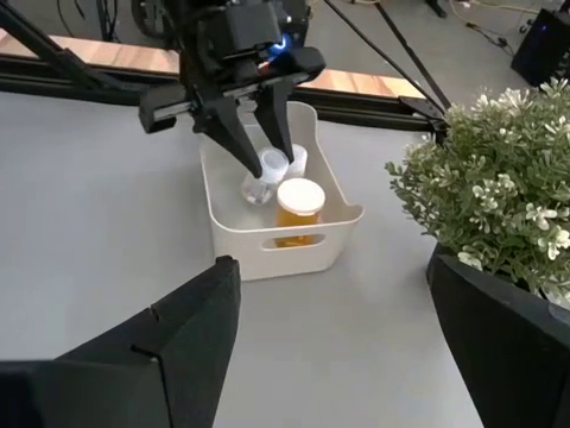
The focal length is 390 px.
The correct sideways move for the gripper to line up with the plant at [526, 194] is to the right.
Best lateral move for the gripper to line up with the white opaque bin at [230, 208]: left.
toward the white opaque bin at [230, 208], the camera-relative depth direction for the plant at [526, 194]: farther
